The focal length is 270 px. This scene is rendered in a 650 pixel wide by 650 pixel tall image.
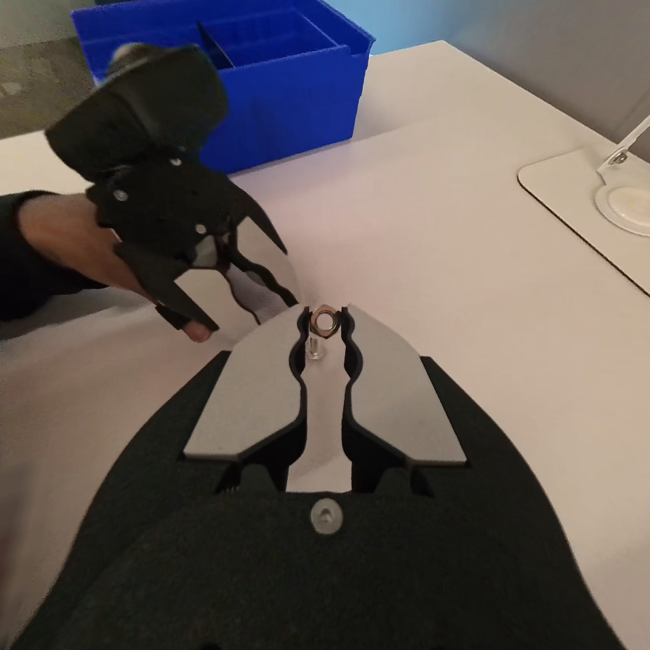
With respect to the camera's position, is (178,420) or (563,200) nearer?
(178,420)

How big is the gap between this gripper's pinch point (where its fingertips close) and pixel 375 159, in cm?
30.1

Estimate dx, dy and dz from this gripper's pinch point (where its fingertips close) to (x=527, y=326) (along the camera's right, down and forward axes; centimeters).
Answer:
(18.4, 1.2, 10.4)

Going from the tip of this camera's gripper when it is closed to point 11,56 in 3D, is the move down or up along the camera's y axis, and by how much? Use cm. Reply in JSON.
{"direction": "up", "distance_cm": 74.3}

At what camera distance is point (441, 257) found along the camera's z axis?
282 millimetres

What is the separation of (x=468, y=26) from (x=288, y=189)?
498 mm

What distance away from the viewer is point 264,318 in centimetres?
24.8

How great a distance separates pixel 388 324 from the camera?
24.7 centimetres

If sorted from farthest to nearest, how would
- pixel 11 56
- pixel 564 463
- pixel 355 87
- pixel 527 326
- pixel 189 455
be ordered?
1. pixel 11 56
2. pixel 355 87
3. pixel 527 326
4. pixel 564 463
5. pixel 189 455

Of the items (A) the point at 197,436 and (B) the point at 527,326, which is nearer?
(A) the point at 197,436

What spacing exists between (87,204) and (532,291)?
1.209ft

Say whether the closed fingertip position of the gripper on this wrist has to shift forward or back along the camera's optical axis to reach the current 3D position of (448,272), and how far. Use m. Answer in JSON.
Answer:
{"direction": "forward", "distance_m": 0.131}

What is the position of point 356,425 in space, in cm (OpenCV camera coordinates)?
(0.8, 2.5, 6.9)

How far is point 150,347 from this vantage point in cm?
23.3

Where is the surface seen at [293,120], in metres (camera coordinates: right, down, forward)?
(-0.036, -0.236, 0.314)

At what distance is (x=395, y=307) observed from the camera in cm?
25.5

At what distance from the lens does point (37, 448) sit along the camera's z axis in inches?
7.75

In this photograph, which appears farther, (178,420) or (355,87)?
(355,87)

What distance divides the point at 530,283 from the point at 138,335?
1.214ft

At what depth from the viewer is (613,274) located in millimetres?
274

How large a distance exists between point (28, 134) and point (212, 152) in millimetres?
287

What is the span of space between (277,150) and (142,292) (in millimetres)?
255

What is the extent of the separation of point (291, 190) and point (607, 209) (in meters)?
0.36

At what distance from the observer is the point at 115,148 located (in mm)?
109

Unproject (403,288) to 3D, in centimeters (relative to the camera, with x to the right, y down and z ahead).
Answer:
(7.6, -3.5, 26.4)

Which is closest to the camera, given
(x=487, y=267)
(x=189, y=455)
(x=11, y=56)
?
(x=189, y=455)

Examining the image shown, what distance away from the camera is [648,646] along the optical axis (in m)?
0.15
